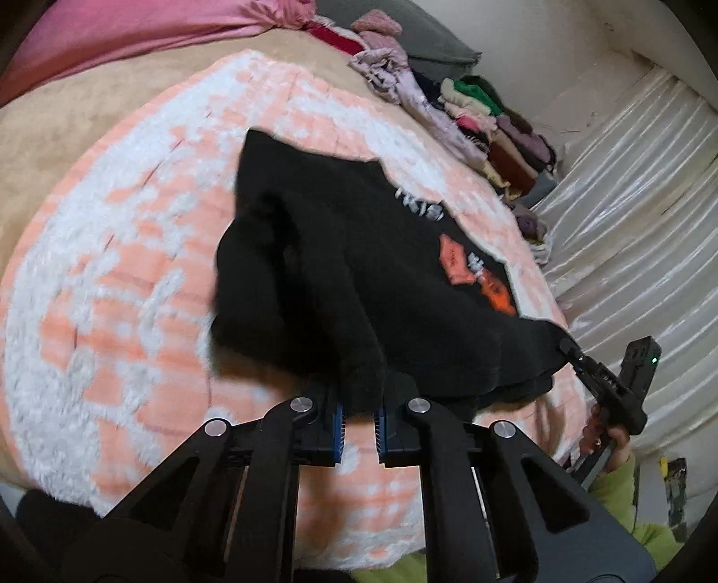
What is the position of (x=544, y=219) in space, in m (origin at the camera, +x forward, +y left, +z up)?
(1.701, -1.406, 0.505)

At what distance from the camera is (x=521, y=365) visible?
0.235 meters

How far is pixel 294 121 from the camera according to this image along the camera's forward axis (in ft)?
1.008

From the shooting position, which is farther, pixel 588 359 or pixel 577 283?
pixel 577 283

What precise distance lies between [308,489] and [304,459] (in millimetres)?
84

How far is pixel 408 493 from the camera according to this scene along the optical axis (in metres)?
0.145

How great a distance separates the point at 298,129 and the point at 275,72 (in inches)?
9.82

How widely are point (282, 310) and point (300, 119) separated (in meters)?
0.306

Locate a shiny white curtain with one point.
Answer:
(637, 224)

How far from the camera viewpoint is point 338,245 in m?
0.125

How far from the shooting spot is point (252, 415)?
0.125m

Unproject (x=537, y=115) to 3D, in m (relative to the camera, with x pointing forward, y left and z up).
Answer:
(1.837, -1.705, 1.615)

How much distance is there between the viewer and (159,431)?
0.306ft

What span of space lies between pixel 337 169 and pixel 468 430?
23.1cm

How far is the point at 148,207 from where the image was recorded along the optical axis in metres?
0.137

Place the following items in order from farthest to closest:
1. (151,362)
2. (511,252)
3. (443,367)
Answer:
(511,252)
(443,367)
(151,362)

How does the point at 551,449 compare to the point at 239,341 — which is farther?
the point at 551,449

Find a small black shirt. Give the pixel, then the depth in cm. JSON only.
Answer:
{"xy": [341, 269], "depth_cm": 11.8}

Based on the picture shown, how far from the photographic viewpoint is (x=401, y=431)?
0.070m
